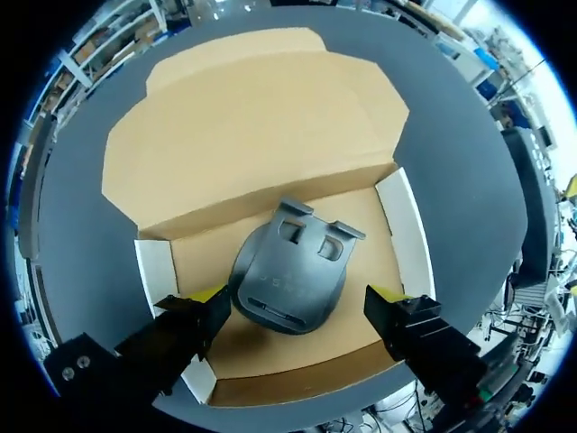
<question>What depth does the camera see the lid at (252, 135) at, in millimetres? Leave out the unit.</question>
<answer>115</answer>
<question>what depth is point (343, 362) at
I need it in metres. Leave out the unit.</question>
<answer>0.128</answer>
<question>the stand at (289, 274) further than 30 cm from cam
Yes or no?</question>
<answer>No.</answer>
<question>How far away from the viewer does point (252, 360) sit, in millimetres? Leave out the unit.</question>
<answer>130</answer>
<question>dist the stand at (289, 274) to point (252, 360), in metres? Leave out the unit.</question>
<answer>0.090</answer>
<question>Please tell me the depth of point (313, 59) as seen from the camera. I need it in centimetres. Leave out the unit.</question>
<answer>13.0</answer>
